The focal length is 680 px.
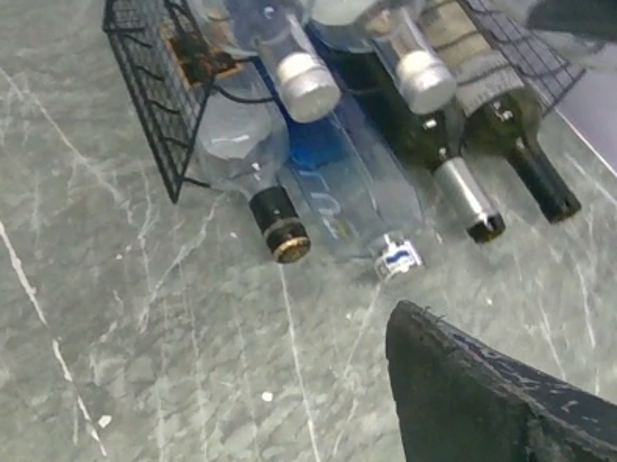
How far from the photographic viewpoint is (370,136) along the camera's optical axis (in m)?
0.543

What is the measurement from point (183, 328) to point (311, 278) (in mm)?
115

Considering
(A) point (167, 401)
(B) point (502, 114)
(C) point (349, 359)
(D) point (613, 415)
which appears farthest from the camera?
(B) point (502, 114)

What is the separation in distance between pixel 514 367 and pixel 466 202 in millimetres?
465

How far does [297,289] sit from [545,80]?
456 mm

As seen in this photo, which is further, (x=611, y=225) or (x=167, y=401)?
(x=611, y=225)

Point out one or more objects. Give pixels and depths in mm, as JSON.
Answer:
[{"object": "rack", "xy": [147, 36], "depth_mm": 528}]

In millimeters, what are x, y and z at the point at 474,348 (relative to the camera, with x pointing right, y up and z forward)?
(27, -20, 117)

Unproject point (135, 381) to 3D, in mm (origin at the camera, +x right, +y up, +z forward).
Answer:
(-115, -99, 434)

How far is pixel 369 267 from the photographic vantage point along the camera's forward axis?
1.839 feet

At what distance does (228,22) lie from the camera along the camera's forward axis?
43.3cm

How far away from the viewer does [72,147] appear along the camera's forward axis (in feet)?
1.693

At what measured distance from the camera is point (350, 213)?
51.0 centimetres

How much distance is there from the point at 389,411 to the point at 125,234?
231mm

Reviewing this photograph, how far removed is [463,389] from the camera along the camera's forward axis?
0.359ft

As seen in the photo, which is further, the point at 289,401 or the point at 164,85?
the point at 164,85

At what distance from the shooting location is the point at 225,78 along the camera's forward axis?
458 millimetres

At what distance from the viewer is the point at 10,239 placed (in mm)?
453
